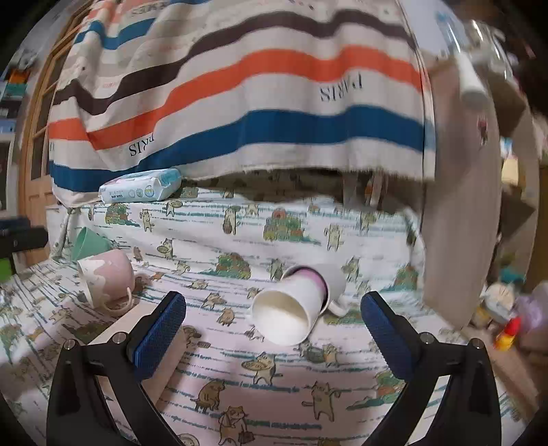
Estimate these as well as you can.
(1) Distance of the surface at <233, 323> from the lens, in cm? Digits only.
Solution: 28
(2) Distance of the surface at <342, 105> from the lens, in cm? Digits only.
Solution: 34
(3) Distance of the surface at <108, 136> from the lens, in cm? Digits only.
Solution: 39
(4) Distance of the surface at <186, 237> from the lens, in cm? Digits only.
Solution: 41
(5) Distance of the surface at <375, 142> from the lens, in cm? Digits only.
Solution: 30
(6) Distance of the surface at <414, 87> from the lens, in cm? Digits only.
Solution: 27
